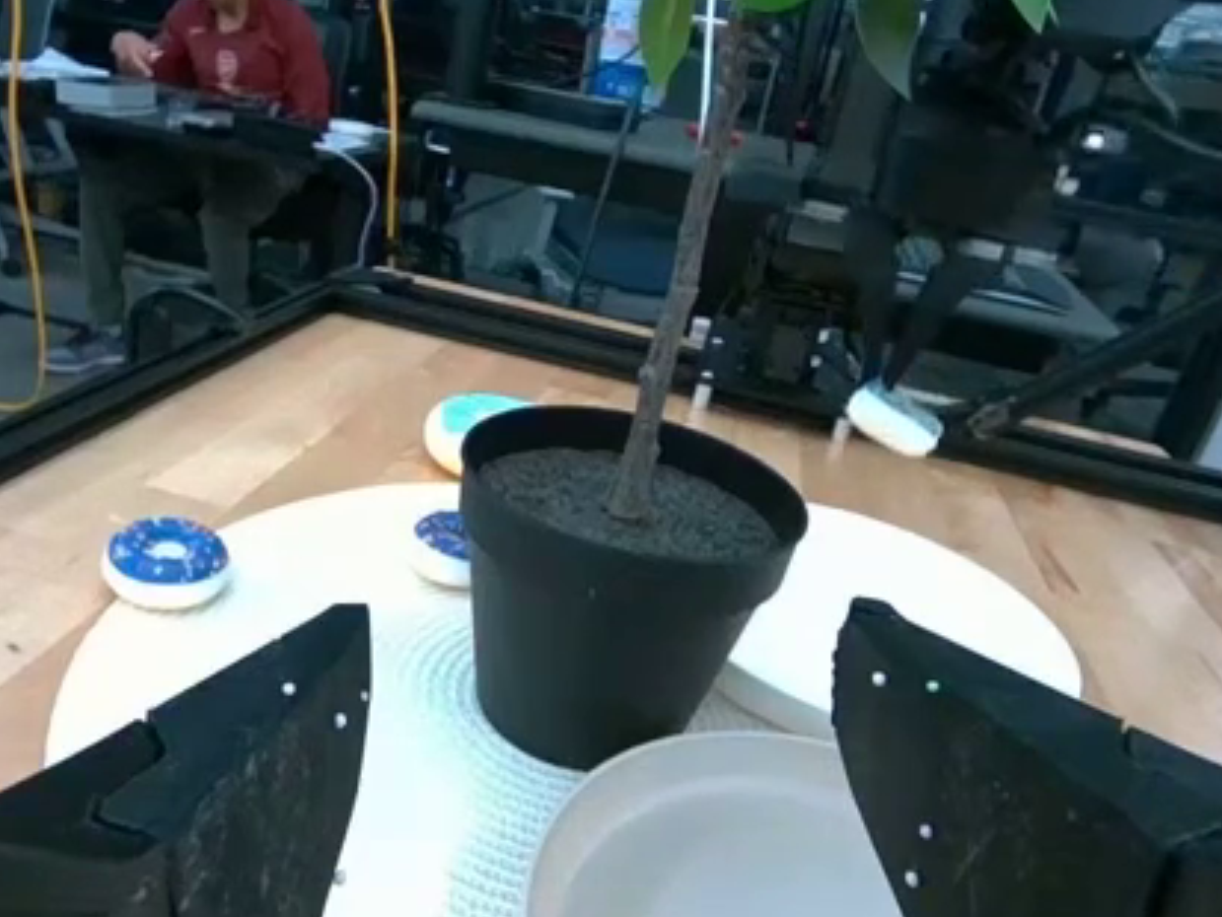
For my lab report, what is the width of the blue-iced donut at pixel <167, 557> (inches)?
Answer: 1.9 in
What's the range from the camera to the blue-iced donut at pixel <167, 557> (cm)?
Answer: 38.8 cm
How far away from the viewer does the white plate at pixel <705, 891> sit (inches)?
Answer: 11.7 in
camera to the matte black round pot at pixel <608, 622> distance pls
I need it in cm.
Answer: 30.1 cm
